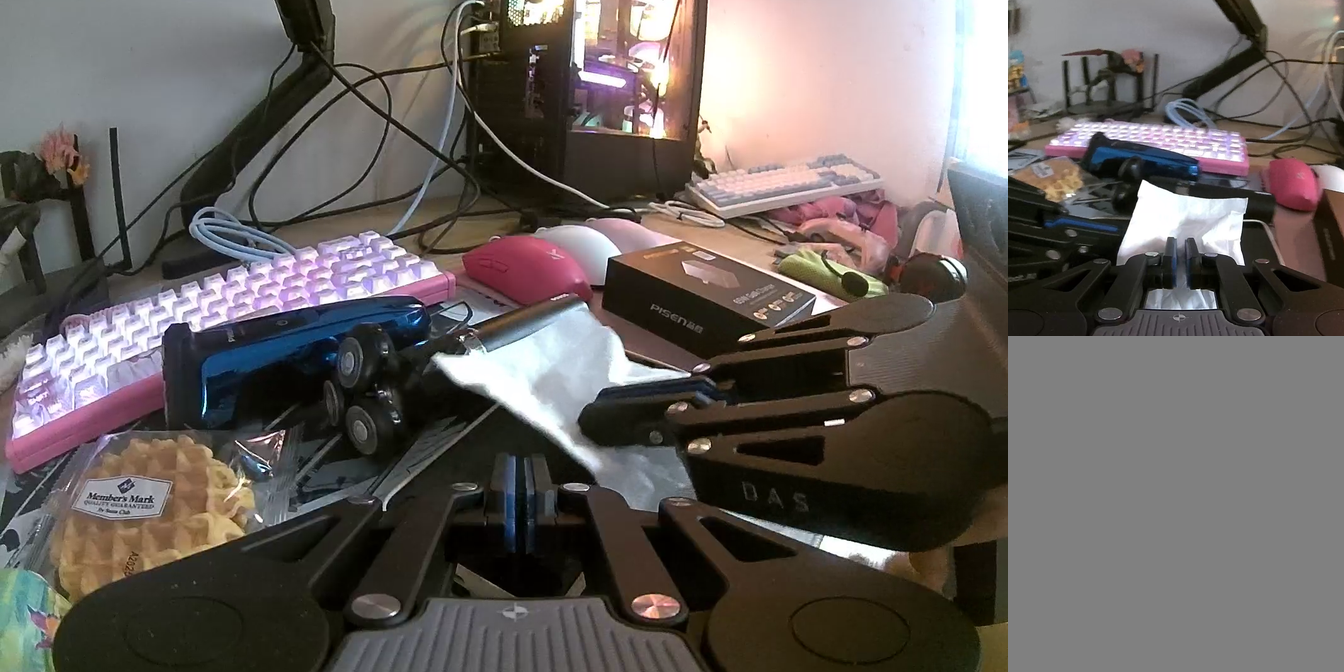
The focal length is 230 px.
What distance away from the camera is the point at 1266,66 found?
0.501m

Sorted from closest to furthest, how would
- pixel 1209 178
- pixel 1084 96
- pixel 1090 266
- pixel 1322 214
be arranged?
pixel 1090 266
pixel 1322 214
pixel 1209 178
pixel 1084 96

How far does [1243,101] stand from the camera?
1.907 feet

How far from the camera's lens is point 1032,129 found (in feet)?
1.643

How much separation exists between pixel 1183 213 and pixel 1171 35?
1.758 feet

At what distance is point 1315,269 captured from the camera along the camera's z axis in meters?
0.163

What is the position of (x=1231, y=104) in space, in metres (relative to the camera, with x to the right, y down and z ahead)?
(0.144, -0.168, 0.593)

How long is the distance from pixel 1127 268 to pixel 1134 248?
6.1 centimetres

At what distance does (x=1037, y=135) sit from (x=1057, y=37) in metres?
0.383

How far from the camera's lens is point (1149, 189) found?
0.591ft

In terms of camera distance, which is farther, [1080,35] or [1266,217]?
[1080,35]

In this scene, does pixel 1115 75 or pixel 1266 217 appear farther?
pixel 1115 75

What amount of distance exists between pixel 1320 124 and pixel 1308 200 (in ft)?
1.262

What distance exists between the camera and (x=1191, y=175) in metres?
0.262

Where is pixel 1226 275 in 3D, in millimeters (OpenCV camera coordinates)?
(19, 40, 80)

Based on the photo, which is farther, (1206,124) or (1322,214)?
(1206,124)

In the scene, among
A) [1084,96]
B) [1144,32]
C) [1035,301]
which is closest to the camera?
[1035,301]

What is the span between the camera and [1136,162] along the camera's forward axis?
22.0cm

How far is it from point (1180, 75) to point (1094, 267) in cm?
58.1

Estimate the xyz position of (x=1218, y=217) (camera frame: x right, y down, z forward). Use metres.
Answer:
(0.032, 0.037, 0.172)

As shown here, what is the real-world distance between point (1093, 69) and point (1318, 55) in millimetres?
627

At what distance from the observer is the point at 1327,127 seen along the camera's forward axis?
1.693ft

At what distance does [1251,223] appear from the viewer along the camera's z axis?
20.4 cm
